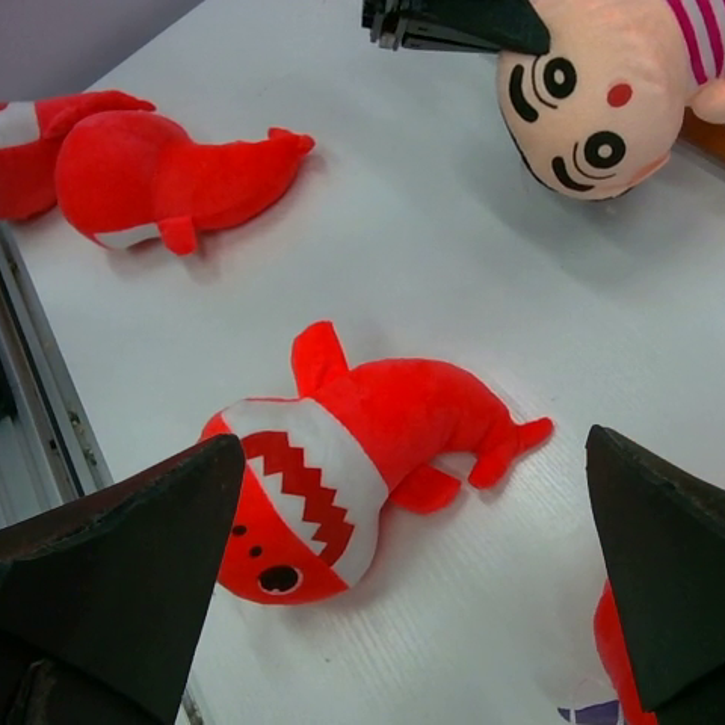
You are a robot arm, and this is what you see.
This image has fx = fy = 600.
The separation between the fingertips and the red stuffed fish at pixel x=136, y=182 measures 432mm.
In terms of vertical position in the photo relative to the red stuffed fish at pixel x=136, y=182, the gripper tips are further down.
